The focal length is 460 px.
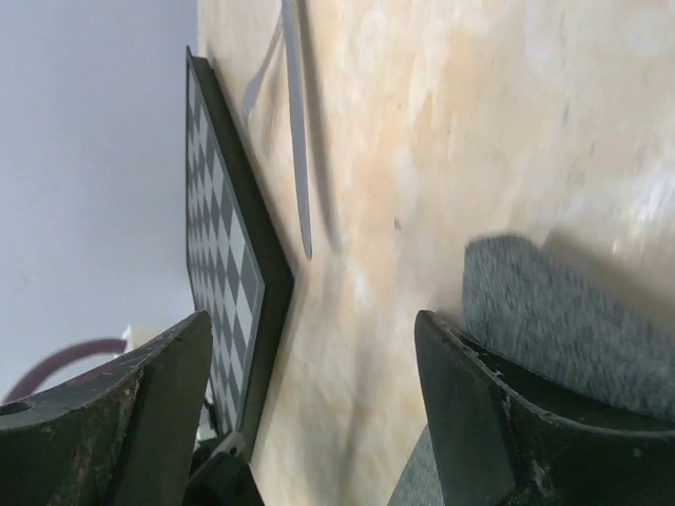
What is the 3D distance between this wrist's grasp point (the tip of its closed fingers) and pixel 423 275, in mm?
39

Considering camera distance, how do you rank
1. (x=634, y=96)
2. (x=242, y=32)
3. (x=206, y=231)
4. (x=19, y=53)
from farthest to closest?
(x=19, y=53), (x=206, y=231), (x=242, y=32), (x=634, y=96)

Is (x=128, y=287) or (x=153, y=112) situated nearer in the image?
(x=153, y=112)

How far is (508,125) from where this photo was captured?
11.2 cm

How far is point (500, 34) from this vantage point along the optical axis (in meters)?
0.111

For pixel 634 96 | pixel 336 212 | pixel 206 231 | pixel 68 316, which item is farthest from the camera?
pixel 68 316

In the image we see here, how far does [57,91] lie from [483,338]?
58.2 cm

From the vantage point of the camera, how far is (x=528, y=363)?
0.371ft

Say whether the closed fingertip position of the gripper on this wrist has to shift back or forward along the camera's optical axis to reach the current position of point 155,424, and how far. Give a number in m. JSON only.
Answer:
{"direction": "back", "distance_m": 0.054}

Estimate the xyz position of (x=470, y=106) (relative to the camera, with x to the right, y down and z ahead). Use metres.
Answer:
(0.036, -0.039, 0.123)

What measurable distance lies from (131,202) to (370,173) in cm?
55.0

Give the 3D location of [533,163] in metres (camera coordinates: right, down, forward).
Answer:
(0.045, -0.021, 0.106)

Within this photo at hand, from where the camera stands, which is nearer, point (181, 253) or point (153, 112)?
point (153, 112)

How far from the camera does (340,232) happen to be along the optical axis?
0.208m

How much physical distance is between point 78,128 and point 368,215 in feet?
1.704

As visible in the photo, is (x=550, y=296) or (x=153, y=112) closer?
(x=550, y=296)

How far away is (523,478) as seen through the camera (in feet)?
0.233

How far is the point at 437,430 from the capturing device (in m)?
0.123

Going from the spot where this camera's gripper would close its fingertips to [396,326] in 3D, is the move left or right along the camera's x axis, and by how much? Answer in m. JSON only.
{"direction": "right", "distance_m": 0.029}

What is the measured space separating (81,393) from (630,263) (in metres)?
0.104

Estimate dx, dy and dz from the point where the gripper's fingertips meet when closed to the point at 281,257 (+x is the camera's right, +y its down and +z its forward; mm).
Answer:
(-27, -19, 134)

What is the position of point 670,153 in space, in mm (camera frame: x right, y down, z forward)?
(57, -17, 79)

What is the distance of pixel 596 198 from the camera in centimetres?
9.3

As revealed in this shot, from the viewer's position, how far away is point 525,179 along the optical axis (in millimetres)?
109

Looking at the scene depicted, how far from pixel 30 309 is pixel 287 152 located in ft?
1.976

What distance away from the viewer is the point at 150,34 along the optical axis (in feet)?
1.735

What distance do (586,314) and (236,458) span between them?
182mm
